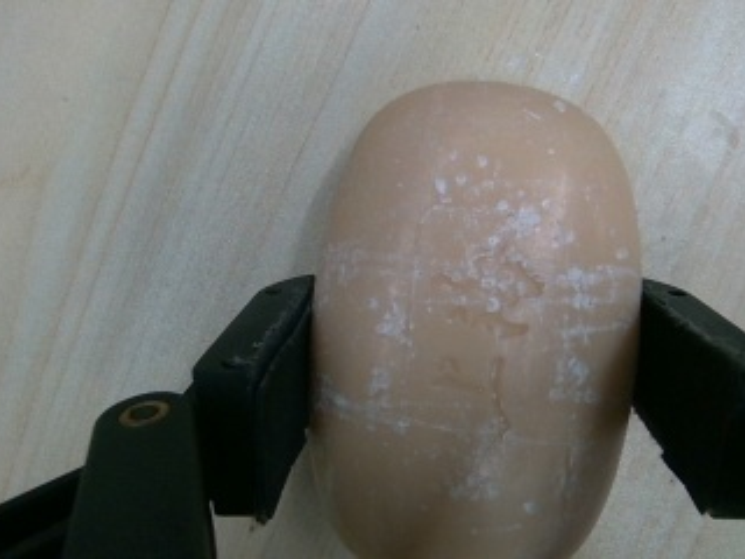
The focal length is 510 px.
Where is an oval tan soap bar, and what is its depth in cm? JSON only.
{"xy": [476, 301], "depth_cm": 7.1}
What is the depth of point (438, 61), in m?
0.107
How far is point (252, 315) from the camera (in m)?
0.078
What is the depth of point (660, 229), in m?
0.108
